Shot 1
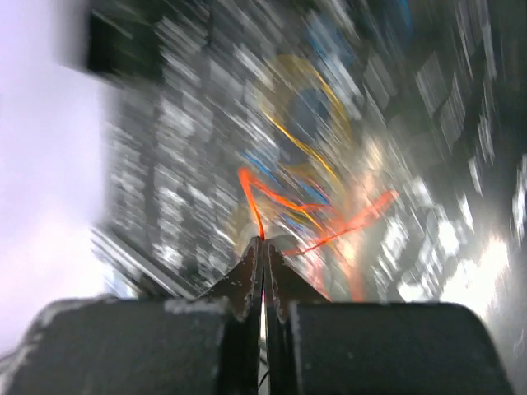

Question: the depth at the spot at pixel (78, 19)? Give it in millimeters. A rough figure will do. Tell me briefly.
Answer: Approximately 591 millimeters.

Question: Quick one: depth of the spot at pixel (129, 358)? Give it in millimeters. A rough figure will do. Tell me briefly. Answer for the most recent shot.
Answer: Looks like 31 millimeters.

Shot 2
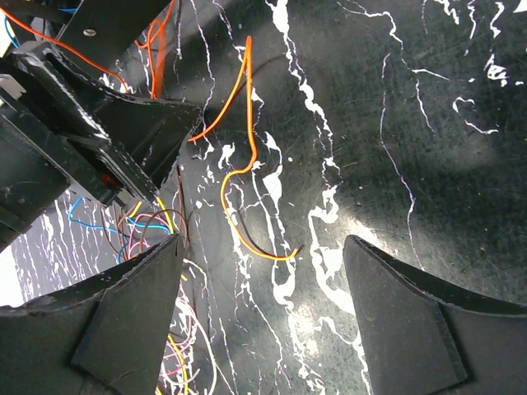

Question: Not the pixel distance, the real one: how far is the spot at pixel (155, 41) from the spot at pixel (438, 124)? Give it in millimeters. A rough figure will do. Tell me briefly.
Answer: Around 238 millimeters, point to point.

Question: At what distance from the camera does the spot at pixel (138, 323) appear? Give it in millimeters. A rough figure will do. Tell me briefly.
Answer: Maybe 96 millimeters.

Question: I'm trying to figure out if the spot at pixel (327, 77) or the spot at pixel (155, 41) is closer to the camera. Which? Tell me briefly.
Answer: The spot at pixel (327, 77), I think.

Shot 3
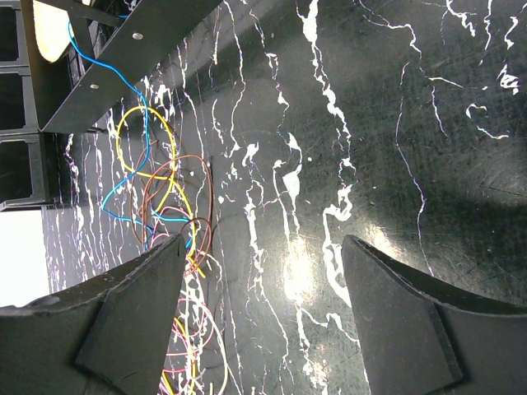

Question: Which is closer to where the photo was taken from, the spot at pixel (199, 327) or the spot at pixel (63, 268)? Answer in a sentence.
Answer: I'd say the spot at pixel (199, 327).

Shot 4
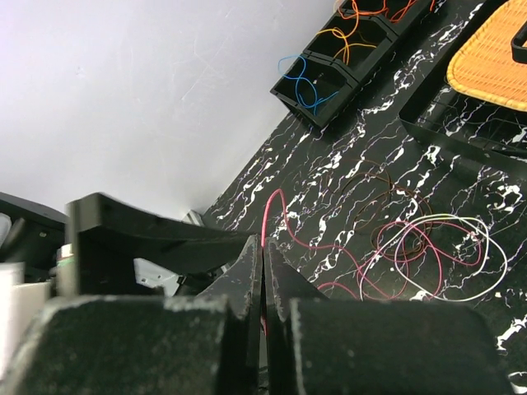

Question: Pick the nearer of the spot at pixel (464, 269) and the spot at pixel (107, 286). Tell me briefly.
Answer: the spot at pixel (107, 286)

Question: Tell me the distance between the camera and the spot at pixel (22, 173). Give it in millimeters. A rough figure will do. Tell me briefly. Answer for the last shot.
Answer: Approximately 679 millimeters.

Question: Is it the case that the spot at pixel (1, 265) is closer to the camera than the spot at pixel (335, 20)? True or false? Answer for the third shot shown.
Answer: False.

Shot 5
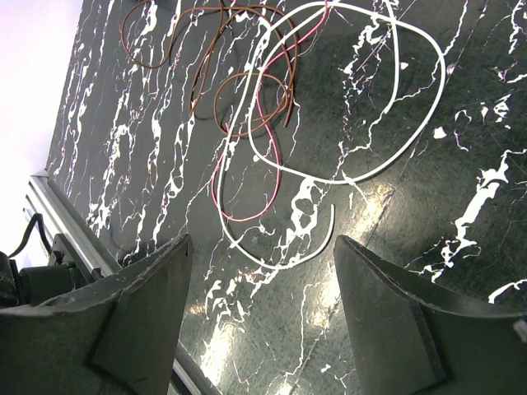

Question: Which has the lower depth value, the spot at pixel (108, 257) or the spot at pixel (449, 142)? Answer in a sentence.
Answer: That would be the spot at pixel (449, 142).

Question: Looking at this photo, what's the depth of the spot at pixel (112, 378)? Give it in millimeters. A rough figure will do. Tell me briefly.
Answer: Depth: 72 millimeters.

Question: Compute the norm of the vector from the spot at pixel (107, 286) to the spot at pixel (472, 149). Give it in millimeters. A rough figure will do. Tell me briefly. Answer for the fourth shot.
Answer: approx 471 millimeters

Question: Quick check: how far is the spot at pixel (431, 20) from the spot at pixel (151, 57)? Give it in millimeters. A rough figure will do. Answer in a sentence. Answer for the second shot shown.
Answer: The distance is about 226 millimeters.

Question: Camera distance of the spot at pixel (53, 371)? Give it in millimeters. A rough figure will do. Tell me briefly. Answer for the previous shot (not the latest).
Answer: 30 millimeters from the camera.

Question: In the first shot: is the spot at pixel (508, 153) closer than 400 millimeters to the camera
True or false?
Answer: True.

